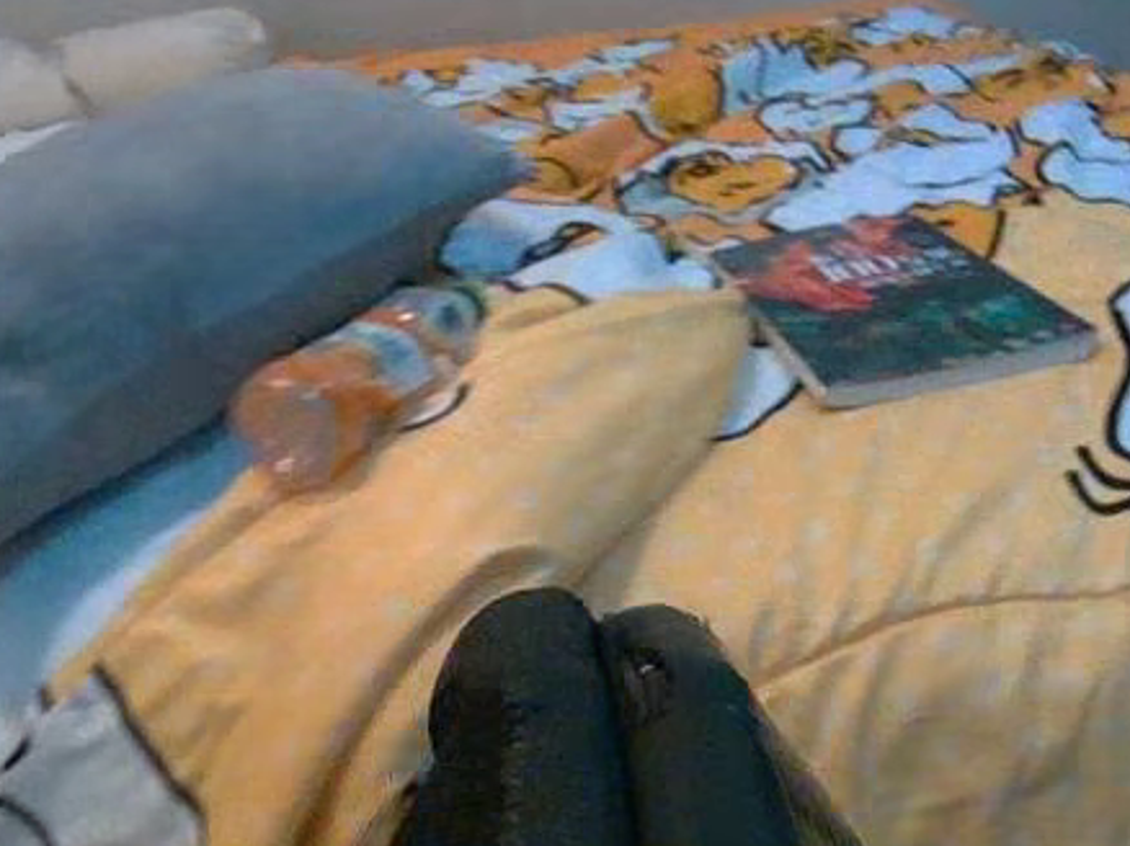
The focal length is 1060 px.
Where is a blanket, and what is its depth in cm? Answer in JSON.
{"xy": [1025, 604], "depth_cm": 42.5}
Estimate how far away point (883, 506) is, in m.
0.46
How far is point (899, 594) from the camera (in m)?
0.43
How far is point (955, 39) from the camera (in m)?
1.13
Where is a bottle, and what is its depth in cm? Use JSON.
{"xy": [326, 403], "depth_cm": 45.5}
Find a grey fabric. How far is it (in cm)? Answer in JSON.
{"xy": [68, 313], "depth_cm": 48.9}
